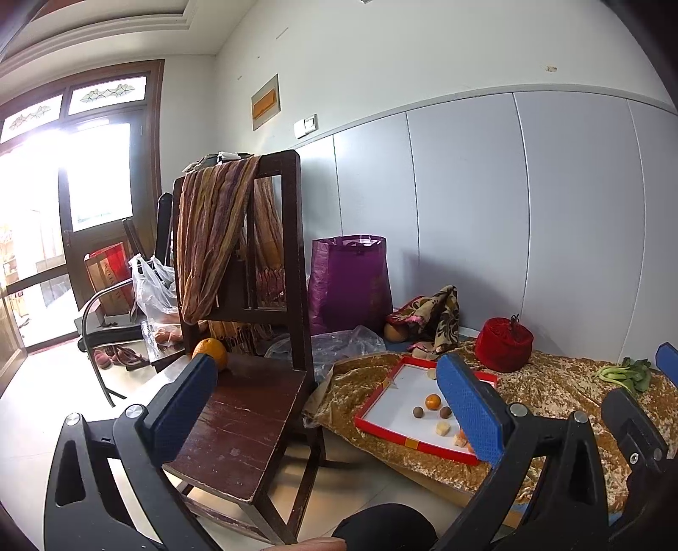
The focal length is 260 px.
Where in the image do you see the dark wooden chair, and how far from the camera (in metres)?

(x=246, y=420), 0.40 metres

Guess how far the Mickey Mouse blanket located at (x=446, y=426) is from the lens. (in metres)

I'd need a view that shows the Mickey Mouse blanket, and this one doesn't.

